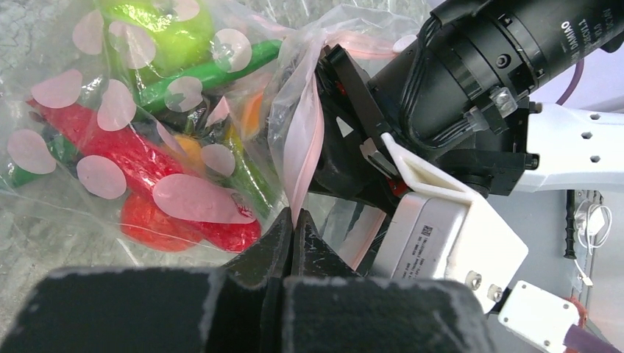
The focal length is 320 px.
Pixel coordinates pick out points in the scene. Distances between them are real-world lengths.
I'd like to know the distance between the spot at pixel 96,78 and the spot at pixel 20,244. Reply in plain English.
The spot at pixel 96,78 and the spot at pixel 20,244 are 12 centimeters apart.
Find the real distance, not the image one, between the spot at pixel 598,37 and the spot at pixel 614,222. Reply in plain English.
The distance from the spot at pixel 598,37 to the spot at pixel 614,222 is 77 centimeters.
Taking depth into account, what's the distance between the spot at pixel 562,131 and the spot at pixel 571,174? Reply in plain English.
In the real scene, the spot at pixel 562,131 and the spot at pixel 571,174 are separated by 3 centimeters, point to point.
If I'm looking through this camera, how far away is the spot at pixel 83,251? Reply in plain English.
From the lens, the spot at pixel 83,251 is about 22 centimeters away.
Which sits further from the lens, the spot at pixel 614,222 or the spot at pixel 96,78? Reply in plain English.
Of the spot at pixel 96,78 and the spot at pixel 614,222, the more remote from the camera is the spot at pixel 614,222.
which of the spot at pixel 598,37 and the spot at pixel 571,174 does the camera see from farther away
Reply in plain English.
Out of the spot at pixel 598,37 and the spot at pixel 571,174, the one further from the camera is the spot at pixel 571,174.
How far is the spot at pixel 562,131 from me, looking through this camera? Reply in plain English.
The estimated depth of the spot at pixel 562,131 from the camera is 23 centimeters.
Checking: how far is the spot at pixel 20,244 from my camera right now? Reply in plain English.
The camera is separated from the spot at pixel 20,244 by 21 centimeters.
